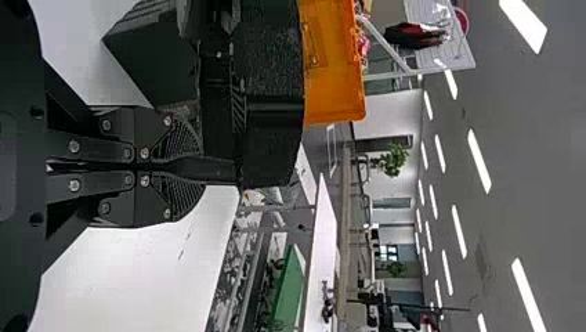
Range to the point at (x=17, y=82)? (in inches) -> 4
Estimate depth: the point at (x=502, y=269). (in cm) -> 447
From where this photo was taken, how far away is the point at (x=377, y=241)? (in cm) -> 1028
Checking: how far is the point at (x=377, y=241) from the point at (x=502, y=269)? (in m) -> 5.91
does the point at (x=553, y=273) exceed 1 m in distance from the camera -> yes
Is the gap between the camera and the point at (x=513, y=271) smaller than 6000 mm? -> yes
